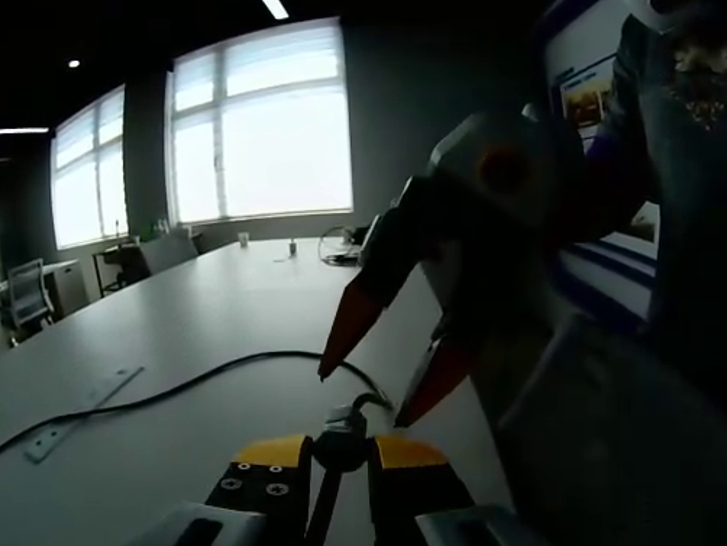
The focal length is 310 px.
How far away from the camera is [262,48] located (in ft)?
6.980

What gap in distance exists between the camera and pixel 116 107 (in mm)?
2389

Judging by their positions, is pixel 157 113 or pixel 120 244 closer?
pixel 157 113

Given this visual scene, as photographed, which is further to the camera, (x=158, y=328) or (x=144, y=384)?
(x=158, y=328)

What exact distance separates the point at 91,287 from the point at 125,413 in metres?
4.071

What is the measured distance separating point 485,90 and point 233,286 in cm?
231.1

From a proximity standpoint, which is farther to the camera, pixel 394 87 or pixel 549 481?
pixel 394 87

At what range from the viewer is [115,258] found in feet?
7.694

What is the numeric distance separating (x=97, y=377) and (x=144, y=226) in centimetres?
300.1

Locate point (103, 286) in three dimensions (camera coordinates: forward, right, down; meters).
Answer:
(2.674, -3.079, 0.078)

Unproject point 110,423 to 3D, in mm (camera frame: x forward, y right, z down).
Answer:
(284, -359, 209)

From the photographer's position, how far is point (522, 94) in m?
1.931

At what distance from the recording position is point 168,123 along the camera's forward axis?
2381 millimetres

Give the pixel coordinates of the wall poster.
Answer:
(594, 87)

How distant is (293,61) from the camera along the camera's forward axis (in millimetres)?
2149

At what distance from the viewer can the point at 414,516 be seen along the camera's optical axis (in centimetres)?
5.5

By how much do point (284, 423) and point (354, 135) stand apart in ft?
7.463

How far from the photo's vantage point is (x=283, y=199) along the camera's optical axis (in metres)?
2.468
